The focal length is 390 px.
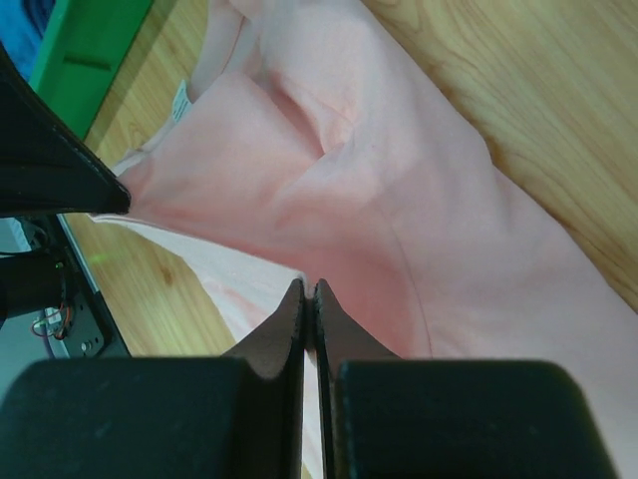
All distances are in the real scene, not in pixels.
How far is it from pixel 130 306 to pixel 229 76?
26.6cm

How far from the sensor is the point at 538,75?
160 mm

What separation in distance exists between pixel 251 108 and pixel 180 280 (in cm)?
17.6

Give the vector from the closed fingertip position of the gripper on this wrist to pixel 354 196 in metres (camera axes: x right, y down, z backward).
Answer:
(0.021, -0.041, -0.044)

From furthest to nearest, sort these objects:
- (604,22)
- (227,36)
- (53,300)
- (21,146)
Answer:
1. (53,300)
2. (227,36)
3. (21,146)
4. (604,22)

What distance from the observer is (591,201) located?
0.157 m

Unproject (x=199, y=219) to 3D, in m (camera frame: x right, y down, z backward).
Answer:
(-0.068, -0.011, -0.229)

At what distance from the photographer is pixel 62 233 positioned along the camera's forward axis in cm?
43.1

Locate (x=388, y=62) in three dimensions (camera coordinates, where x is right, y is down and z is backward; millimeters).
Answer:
(34, -80, -175)

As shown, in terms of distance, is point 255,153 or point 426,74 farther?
point 255,153

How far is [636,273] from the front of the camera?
0.152 meters

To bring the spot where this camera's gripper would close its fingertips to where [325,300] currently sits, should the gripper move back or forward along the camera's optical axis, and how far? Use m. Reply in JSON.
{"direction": "back", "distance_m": 0.029}

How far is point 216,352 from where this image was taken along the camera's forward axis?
311 mm

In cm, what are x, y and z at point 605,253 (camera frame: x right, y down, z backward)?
(11.9, 0.7, -15.7)

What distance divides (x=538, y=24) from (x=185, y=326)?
0.313 m

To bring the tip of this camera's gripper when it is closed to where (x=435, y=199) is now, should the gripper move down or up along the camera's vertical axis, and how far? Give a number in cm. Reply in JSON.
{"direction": "up", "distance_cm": 3.8}

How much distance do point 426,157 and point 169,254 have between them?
237 millimetres

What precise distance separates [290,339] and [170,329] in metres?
0.288

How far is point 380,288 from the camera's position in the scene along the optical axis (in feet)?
0.646

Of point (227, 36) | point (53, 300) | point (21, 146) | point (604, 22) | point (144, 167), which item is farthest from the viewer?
point (53, 300)

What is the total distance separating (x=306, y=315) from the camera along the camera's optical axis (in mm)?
112

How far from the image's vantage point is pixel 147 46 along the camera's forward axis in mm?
301

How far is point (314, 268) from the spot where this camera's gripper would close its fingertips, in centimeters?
5.9

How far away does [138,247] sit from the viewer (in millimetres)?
353

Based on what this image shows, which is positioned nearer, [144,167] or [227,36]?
[144,167]

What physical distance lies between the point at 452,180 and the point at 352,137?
0.053 meters
